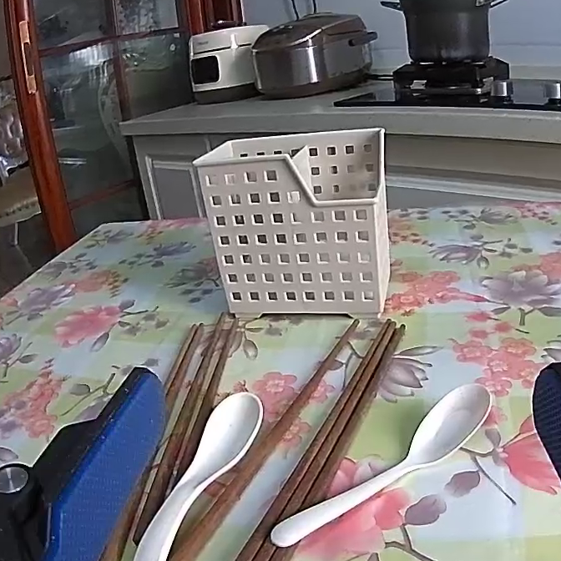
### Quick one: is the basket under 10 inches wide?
yes

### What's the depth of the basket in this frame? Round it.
That's 16 inches.

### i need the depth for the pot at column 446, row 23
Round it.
Its depth is about 40 inches.

